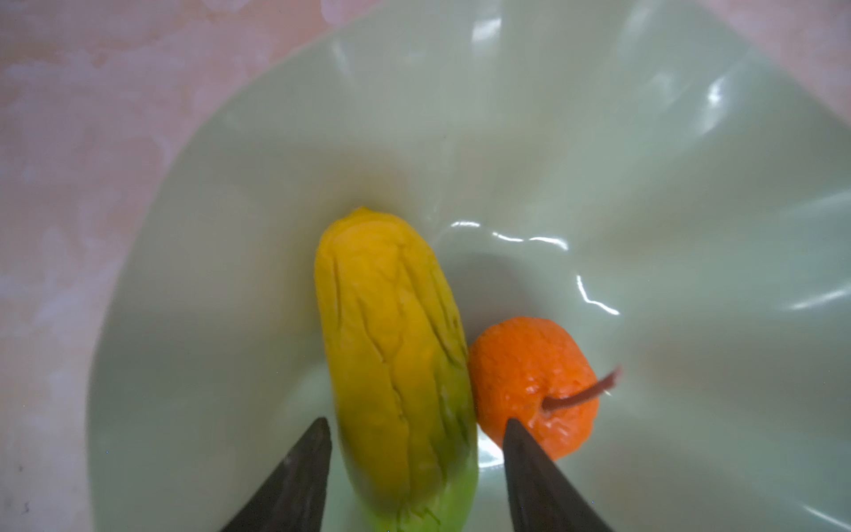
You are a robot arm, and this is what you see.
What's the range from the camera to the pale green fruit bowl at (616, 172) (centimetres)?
Estimated at 10.8 cm.

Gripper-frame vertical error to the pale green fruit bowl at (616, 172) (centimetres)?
Approximately 6.7 cm up.

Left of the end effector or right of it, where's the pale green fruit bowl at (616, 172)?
Right, that's it.

